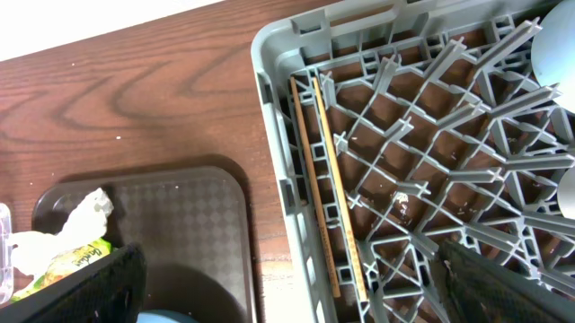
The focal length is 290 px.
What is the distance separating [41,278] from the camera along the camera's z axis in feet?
1.15

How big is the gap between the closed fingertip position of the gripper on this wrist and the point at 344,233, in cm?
22.0

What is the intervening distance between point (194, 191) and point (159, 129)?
0.312 feet

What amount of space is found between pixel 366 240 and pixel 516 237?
13.2 cm

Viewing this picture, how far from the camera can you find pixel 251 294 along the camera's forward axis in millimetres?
333

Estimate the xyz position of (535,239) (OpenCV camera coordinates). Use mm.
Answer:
(243, 76, 279)

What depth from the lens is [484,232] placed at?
10.58 inches

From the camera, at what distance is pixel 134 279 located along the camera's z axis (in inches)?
3.39

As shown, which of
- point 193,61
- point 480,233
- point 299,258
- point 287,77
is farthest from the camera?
point 193,61

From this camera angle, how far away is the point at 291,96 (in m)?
0.33

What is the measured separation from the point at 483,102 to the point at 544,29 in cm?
7.4

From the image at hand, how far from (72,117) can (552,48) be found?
1.790 ft

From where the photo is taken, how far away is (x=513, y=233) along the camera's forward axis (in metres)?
0.28

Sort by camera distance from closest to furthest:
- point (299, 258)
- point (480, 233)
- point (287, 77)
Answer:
1. point (299, 258)
2. point (480, 233)
3. point (287, 77)

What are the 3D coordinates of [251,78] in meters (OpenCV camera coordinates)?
(-0.041, -0.100, 0.358)

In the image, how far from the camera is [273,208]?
34.1 cm

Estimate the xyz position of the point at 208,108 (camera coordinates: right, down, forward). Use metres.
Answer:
(-0.095, -0.066, 0.366)

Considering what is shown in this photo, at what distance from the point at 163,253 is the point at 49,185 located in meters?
0.20

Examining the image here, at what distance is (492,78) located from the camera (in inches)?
11.61

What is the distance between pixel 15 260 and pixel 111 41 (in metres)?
0.30

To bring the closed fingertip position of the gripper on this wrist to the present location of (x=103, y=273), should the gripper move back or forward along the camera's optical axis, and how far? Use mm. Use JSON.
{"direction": "back", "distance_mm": 24}

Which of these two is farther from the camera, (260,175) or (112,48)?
(112,48)

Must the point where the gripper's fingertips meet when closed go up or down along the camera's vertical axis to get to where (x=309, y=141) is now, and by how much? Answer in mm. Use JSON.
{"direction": "up", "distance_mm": 56}

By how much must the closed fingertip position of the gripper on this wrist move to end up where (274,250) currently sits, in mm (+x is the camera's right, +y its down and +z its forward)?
(-12, 70, 242)

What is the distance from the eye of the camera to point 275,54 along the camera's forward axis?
0.28 meters

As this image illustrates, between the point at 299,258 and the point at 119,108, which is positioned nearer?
the point at 299,258

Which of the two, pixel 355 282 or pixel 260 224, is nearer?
pixel 355 282
